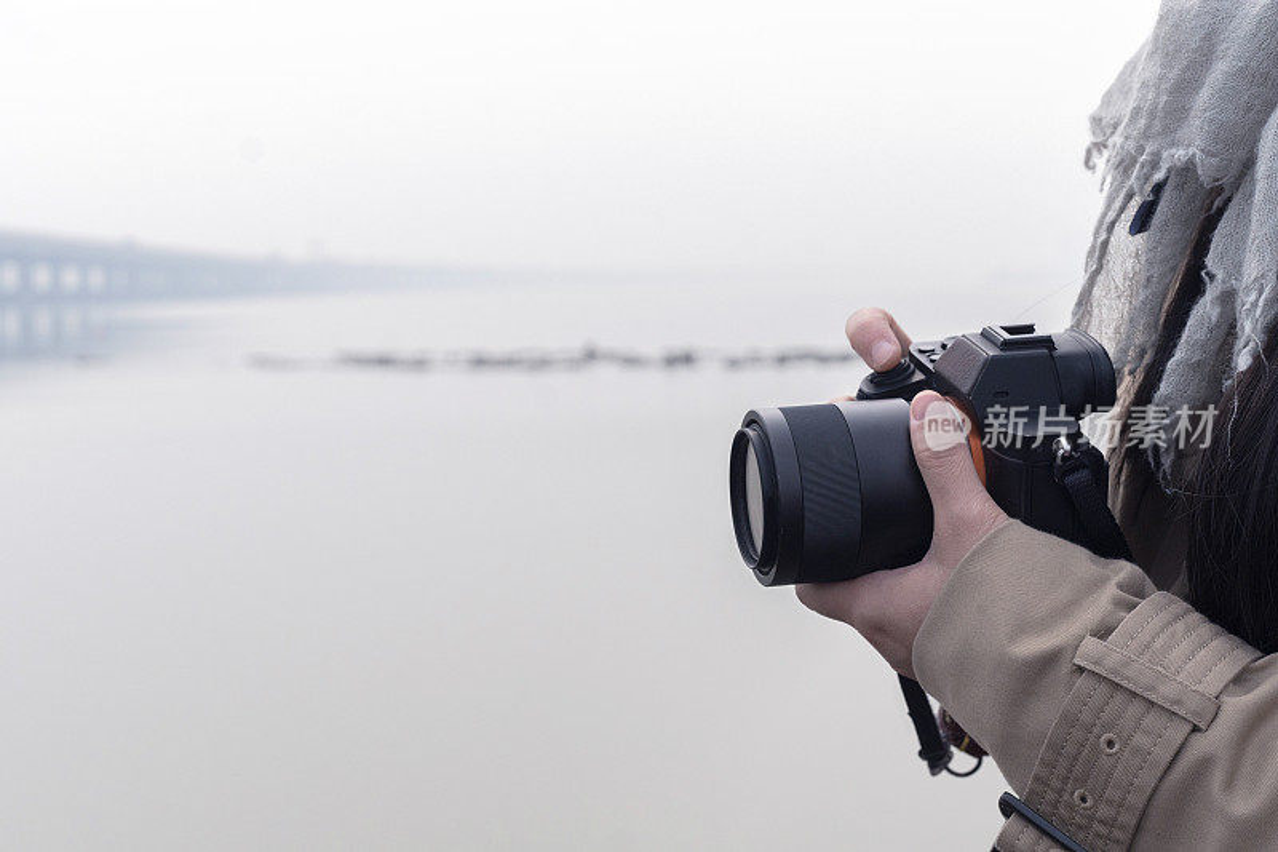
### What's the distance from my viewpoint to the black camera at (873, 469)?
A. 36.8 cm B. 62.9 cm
B

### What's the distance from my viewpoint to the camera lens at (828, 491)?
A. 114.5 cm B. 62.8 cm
B

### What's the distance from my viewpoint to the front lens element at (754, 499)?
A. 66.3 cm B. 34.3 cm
A

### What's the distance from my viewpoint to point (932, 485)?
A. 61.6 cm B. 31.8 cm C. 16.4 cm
A

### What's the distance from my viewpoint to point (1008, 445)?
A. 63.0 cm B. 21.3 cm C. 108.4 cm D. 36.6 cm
A

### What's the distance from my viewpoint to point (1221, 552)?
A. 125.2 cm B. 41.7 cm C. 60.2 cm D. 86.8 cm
C

